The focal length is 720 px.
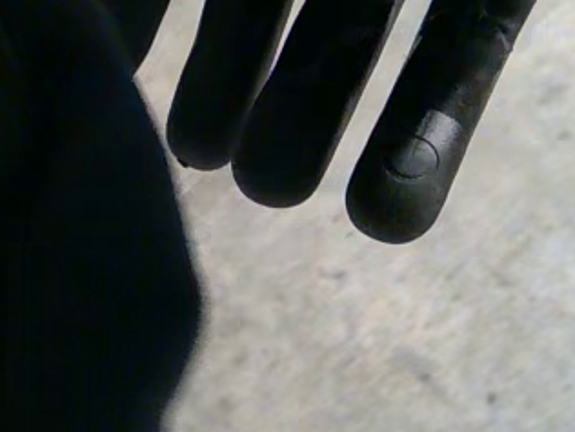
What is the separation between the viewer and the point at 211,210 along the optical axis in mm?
760

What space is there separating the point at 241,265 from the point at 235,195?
7.5 centimetres

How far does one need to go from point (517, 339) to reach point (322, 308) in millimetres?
186

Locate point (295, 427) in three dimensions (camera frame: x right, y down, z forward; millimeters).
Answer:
(7, 208, 712)

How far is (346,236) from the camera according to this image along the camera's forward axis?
29.68 inches

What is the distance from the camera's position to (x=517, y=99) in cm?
77.8

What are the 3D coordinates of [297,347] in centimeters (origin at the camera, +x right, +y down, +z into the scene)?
(0.9, 13.2, 72.9)

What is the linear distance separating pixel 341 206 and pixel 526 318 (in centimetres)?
20.7

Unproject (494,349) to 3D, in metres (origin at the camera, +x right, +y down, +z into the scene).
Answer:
(0.196, 0.128, 0.727)

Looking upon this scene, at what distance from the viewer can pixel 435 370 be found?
0.723m

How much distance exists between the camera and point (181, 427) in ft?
2.339

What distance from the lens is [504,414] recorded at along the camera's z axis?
71.4 centimetres

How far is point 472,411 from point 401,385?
69 millimetres

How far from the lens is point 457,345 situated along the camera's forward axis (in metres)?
0.728

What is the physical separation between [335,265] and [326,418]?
0.152 meters

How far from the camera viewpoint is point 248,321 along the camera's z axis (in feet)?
2.411

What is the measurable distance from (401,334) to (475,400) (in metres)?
0.091

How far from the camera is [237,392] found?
0.719 meters
